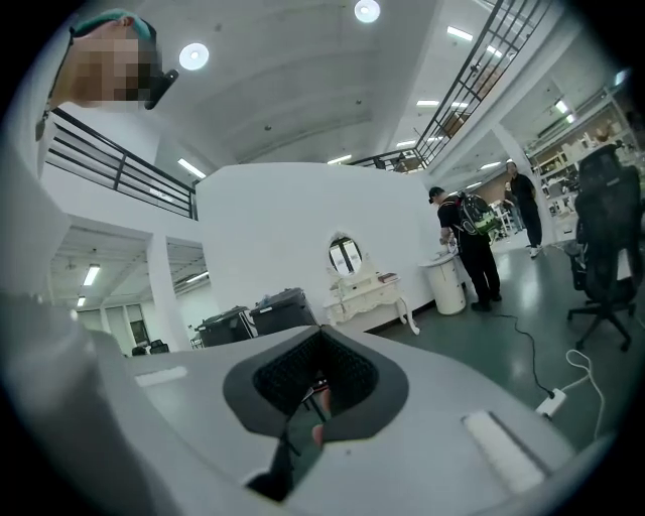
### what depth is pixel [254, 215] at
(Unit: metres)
2.303 metres

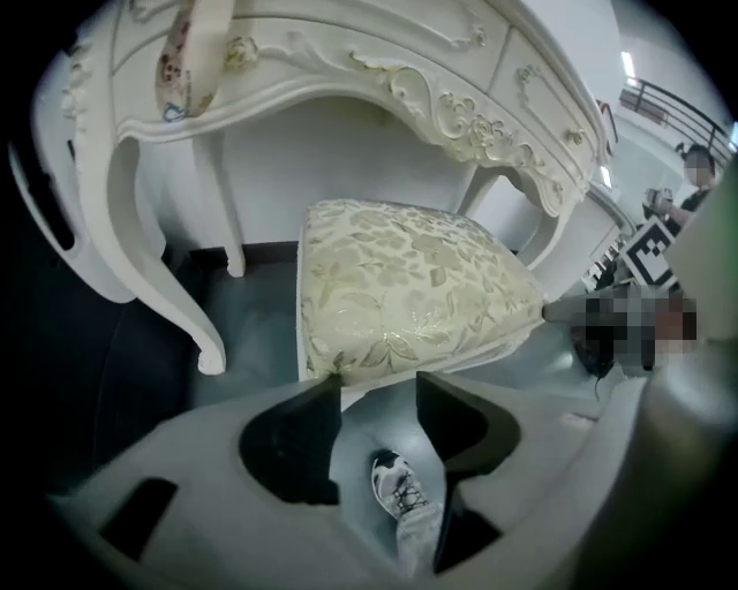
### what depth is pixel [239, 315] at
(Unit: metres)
0.517 metres

